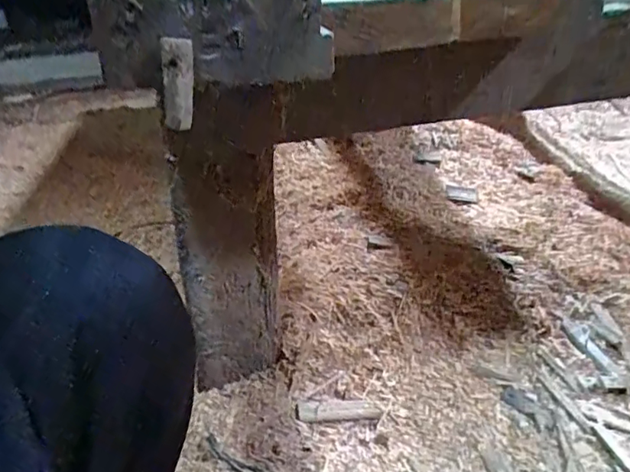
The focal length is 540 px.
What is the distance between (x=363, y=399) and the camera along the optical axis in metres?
0.694

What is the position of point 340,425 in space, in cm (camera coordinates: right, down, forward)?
(3.1, 23.1, 66.4)

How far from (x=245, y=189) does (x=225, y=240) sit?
68mm

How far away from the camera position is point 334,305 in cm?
75.4

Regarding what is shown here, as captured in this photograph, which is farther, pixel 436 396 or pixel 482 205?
pixel 482 205

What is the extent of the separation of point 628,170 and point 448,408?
127.7 centimetres

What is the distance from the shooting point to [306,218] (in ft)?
3.385

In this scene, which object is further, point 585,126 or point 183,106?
point 585,126

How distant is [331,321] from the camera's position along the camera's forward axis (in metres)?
0.741

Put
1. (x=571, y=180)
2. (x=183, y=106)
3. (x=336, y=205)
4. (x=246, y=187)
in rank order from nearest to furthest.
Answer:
(x=183, y=106) → (x=246, y=187) → (x=336, y=205) → (x=571, y=180)

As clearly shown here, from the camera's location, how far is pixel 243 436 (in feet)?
2.177

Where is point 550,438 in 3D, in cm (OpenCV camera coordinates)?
(28.9, 24.9, 66.5)

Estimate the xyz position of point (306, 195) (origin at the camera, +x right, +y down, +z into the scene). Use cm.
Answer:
(-1.8, -8.2, 111.1)

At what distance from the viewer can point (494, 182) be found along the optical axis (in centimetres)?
118.2

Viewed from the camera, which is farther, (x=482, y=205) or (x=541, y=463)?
(x=482, y=205)

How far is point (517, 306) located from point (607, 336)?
5.06 inches

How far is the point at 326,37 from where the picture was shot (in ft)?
1.045

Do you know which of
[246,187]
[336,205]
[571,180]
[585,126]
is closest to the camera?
[246,187]

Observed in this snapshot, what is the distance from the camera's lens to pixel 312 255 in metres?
0.890

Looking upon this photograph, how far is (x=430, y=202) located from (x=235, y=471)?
0.644 meters

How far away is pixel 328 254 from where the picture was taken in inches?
34.09

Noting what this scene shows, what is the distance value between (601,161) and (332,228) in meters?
1.085

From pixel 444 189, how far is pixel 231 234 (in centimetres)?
62.2
